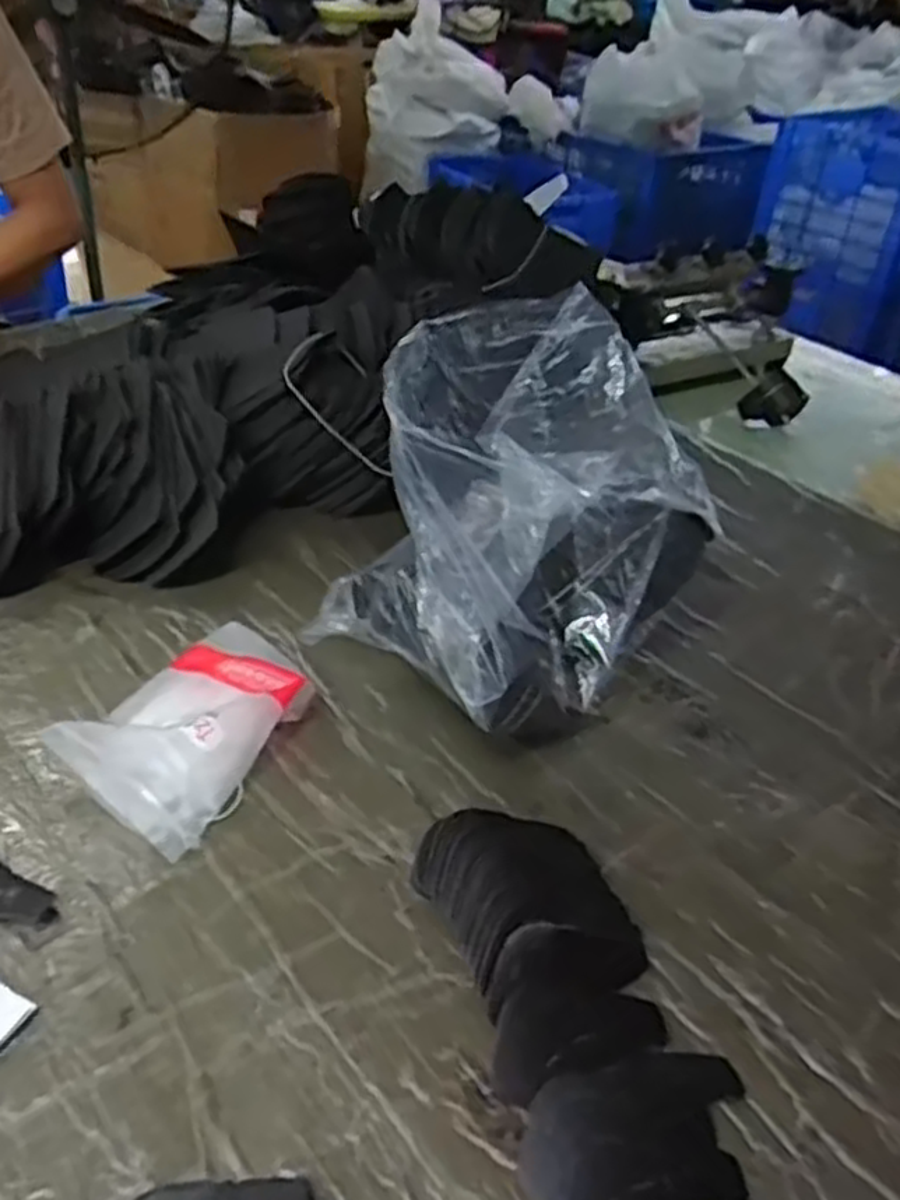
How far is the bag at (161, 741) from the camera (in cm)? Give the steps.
Edge pixels: (102, 806), (267, 640)
Actual size: about 15.0 cm
Size in the image = sqrt((267 - 102)^2 + (806 - 640)^2) = 234 px
Focal length: about 930 px
Distance from the camera = focal length * actual size / size in the image = 930 * 15.0 / 234 = 59.6 cm
